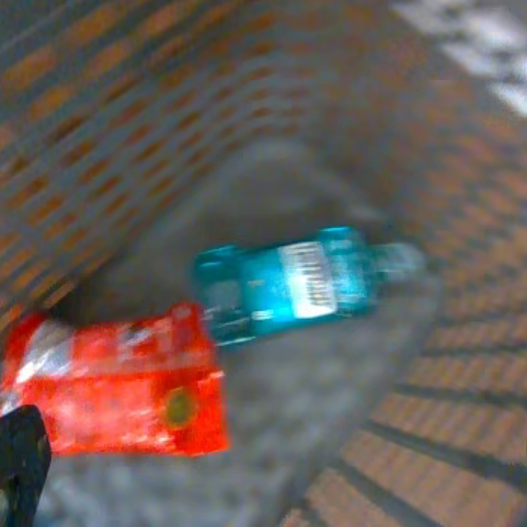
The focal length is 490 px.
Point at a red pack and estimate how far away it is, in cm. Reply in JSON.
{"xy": [118, 381], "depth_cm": 34.3}
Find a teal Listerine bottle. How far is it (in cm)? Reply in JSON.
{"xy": [289, 286], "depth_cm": 37.2}
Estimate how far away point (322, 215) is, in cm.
42.9
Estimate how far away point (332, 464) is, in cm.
34.8
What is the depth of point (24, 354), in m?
0.334
